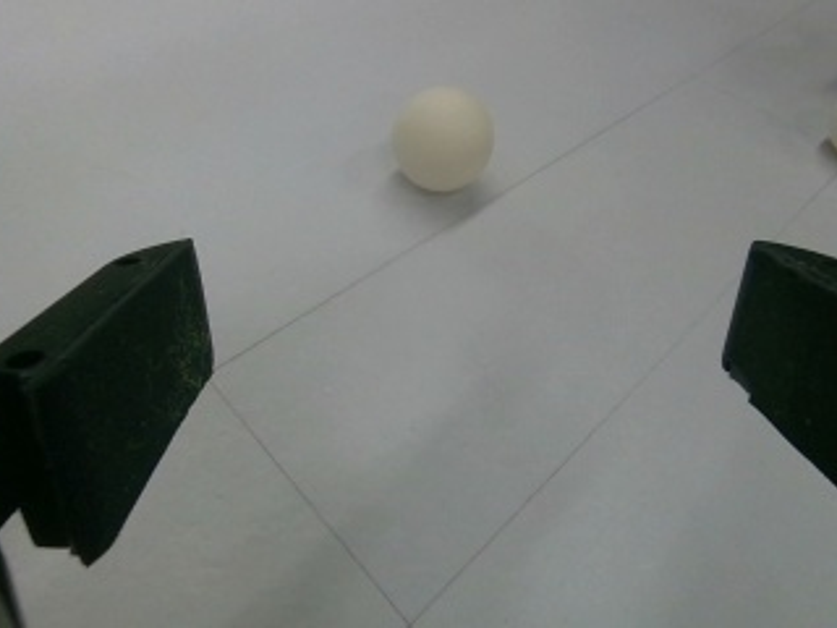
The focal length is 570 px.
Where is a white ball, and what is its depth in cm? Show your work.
Position in the image: (445, 124)
Edge pixels: (443, 87), (443, 189)
Size in pixels = 189 − 87 = 102 px
True size ≈ 3.8 cm
Depth = focal length × true size / size in pixels = 570 × 3.8 / 102 = 21.2 cm
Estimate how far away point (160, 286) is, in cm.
8.0
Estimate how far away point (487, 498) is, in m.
0.159
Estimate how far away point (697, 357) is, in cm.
19.6
